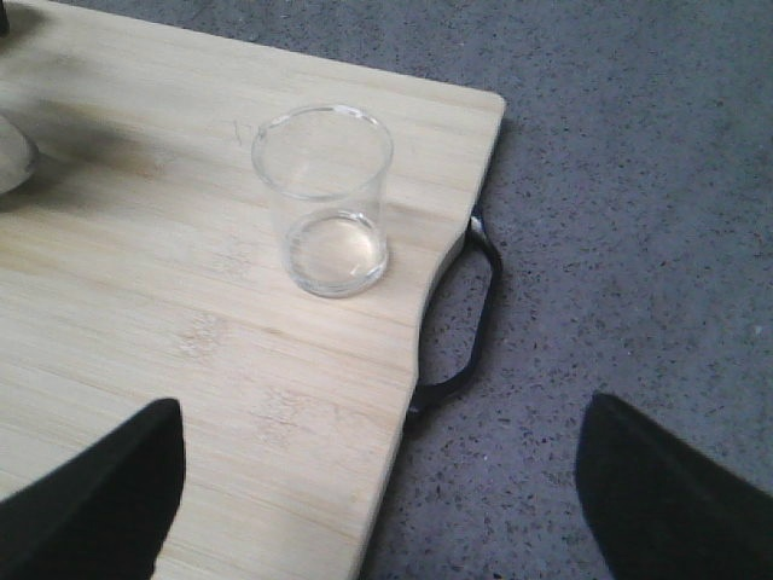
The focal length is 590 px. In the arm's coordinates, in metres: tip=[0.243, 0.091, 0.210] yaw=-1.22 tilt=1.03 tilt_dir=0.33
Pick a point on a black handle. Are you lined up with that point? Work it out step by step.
Black handle: pixel (428, 395)
Spot straight below the gripper: (386, 565)
Error right in the picture ≈ 0.017 m
Error up in the picture ≈ 0.055 m
Picture right, in the arm's axes = (cos(yaw), sin(yaw)) = (cos(-1.22), sin(-1.22)) = (0.344, -0.939)
Picture up, in the arm's axes = (-sin(yaw), cos(yaw)) = (0.939, 0.344)
Move = error right × picture right + error up × picture up = 0.017 × (0.344, -0.939) + 0.055 × (0.939, 0.344) = (0.057, 0.003) m
New position = tip + move = (0.243, 0.091) + (0.057, 0.003) = (0.300, 0.094) m
Distance to move = √(0.057² + 0.003²) = 0.057 m
Lined up (within 0.02 m)? 0.057 ≥ 0.02, so no
